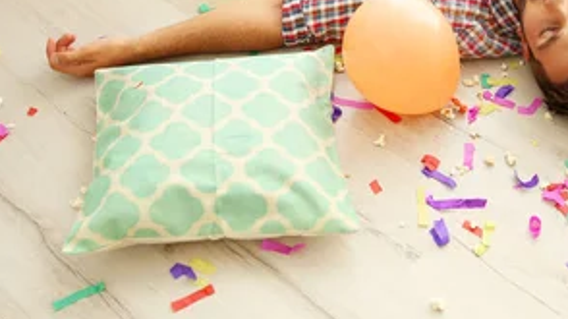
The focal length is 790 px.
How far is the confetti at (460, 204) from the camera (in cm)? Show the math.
Endpoints: (426, 202), (486, 204)
Physical size ≈ 10.0 cm
Size in pixels = √((486 - 426)² + (204 - 202)²) = 60 px
Distance = focal length × physical size / size in pixels = 790 × 10.0 / 60 = 131.7 cm
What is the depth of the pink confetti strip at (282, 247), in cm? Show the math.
Endpoints: (260, 243), (302, 249)
Physical size ≈ 6.7 cm
Size in pixels = √((302 - 260)² + (249 - 243)²) = 42 px
Distance = focal length × physical size / size in pixels = 790 × 6.7 / 42 = 126.0 cm
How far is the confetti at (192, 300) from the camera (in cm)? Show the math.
Endpoints: (170, 309), (214, 287)
Physical size ≈ 7.3 cm
Size in pixels = √((214 - 170)² + (309 - 287)²) = 49 px
Distance = focal length × physical size / size in pixels = 790 × 7.3 / 49 = 117.7 cm
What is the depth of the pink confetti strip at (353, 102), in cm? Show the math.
Endpoints: (332, 100), (374, 106)
Physical size ≈ 7.8 cm
Size in pixels = √((374 - 332)² + (106 - 100)²) = 42 px
Distance = focal length × physical size / size in pixels = 790 × 7.8 / 42 = 146.7 cm
